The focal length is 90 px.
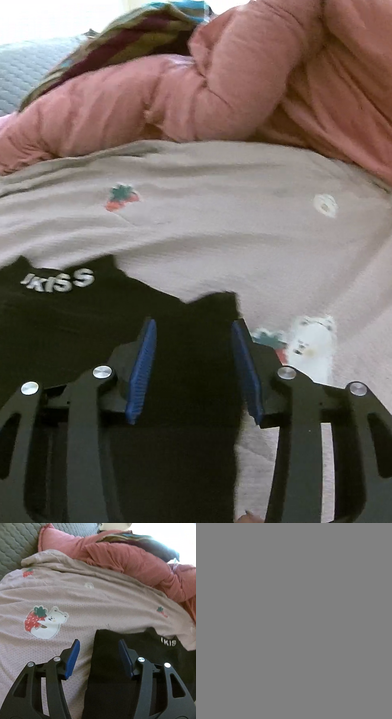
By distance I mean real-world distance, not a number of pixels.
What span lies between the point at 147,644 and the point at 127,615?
0.314 ft

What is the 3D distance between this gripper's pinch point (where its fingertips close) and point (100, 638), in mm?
38

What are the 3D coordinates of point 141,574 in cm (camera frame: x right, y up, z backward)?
(19.6, 21.1, -34.8)

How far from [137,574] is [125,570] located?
0.194 feet

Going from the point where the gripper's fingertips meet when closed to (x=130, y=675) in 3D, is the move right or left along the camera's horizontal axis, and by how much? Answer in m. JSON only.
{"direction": "right", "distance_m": 0.026}

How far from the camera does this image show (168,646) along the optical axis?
0.21m

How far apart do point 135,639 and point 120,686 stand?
0.382 ft

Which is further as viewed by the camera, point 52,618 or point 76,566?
point 76,566

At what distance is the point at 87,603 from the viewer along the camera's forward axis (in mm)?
226

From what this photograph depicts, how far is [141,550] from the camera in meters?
0.33

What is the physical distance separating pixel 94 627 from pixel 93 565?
294 millimetres

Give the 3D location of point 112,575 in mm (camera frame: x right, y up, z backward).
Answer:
(60, 190, -355)

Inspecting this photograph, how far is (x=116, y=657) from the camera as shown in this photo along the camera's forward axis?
14.2 cm

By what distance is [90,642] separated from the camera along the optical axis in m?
0.17

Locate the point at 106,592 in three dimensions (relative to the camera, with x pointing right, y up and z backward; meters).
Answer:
(0.030, 0.095, -0.304)

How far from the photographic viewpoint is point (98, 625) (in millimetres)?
203

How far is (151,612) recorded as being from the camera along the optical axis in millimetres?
284

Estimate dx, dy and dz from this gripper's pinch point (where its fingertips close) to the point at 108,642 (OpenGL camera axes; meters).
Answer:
(0.019, -0.006, -0.033)

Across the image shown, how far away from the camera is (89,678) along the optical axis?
12.4 centimetres

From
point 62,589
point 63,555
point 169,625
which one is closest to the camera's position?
point 62,589

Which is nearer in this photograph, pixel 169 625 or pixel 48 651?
pixel 48 651

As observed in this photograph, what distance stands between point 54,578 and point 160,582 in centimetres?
48.3

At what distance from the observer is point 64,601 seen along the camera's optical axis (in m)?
0.21

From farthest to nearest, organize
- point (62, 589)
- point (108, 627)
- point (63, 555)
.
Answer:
point (63, 555) > point (62, 589) > point (108, 627)

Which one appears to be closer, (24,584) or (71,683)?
(71,683)

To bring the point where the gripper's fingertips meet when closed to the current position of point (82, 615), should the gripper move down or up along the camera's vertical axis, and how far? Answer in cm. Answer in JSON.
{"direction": "up", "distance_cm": 4.4}

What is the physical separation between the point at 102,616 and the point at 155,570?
0.36 metres
